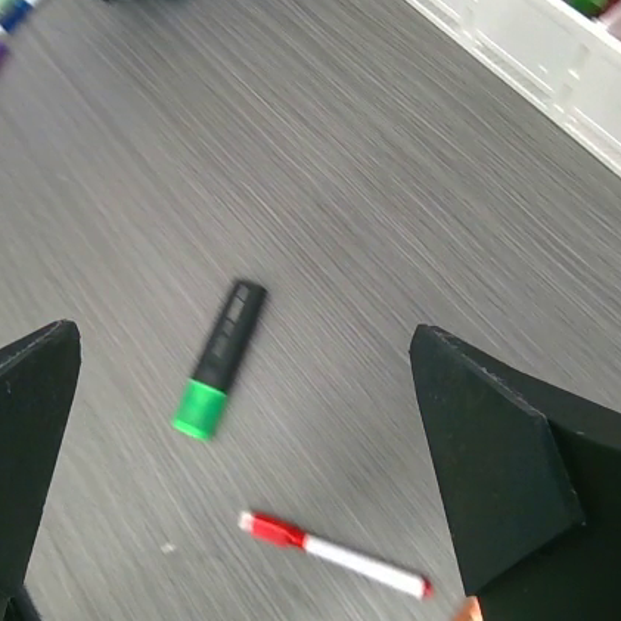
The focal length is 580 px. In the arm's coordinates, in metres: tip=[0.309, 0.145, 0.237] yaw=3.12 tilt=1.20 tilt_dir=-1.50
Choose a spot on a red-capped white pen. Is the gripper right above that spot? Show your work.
Red-capped white pen: at (275, 531)
Spot straight below the gripper: (331, 406)
Error right in the picture ≈ -0.034 m
Error up in the picture ≈ -0.072 m
Picture right, in the arm's axes = (cos(yaw), sin(yaw)) = (cos(3.12), sin(3.12)) = (-1.000, 0.022)
Picture up, in the arm's axes = (-sin(yaw), cos(yaw)) = (-0.022, -1.000)
Move = error right · picture right + error up · picture up = -0.034 · (-1.000, 0.022) + (-0.072) · (-0.022, -1.000) = (0.036, 0.071) m
New position = tip + move = (0.309, 0.145) + (0.036, 0.071) = (0.345, 0.216) m
Length of the move = √(0.036² + 0.071²) = 0.080 m
Lined up (within 0.02 m)? 0.080 ≥ 0.02, so no
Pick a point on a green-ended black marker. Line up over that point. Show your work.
Green-ended black marker: at (202, 403)
Spot straight below the gripper: (331, 406)
Error right in the picture ≈ -0.079 m
Error up in the picture ≈ 0.002 m
Picture right, in the arm's axes = (cos(yaw), sin(yaw)) = (cos(3.12), sin(3.12)) = (-1.000, 0.022)
Picture up, in the arm's axes = (-sin(yaw), cos(yaw)) = (-0.022, -1.000)
Move = error right · picture right + error up · picture up = -0.079 · (-1.000, 0.022) + 0.002 · (-0.022, -1.000) = (0.079, -0.004) m
New position = tip + move = (0.309, 0.145) + (0.079, -0.004) = (0.388, 0.141) m
Length of the move = √(0.079² + (-0.004)²) = 0.079 m
Lined up before moving (within 0.02 m)? 0.079 ≥ 0.02, so no
